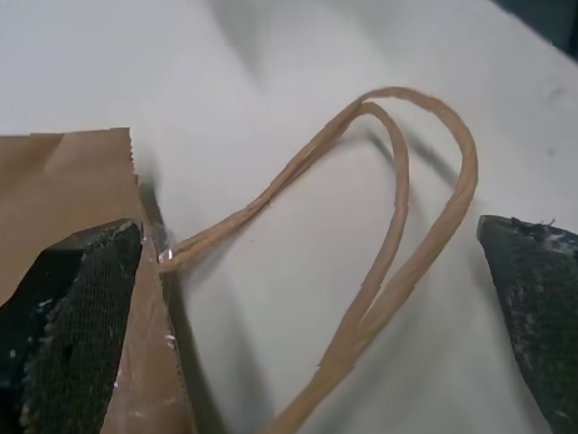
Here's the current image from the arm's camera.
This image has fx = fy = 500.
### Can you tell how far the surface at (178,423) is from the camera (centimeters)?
12.4 cm.

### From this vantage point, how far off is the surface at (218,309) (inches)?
5.6 in.

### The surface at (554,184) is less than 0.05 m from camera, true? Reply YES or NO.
NO.

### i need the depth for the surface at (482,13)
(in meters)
0.147 m.

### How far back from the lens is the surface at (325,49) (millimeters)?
177 mm.

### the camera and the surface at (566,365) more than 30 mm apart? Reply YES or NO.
YES.

